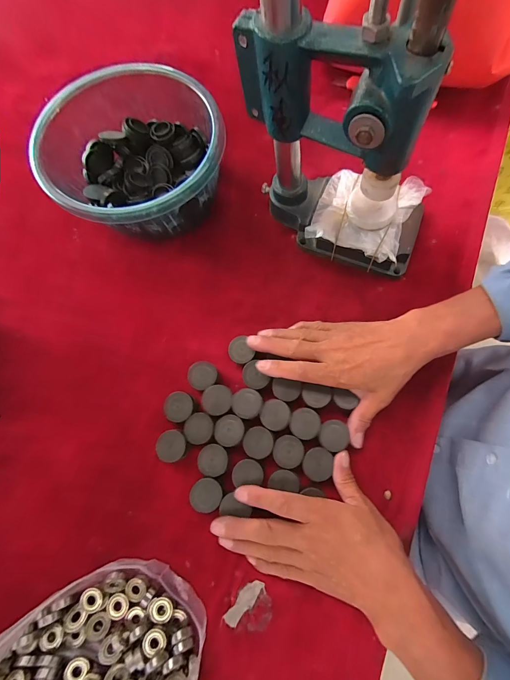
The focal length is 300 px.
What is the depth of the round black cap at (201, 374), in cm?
35.0
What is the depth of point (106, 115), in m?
0.340
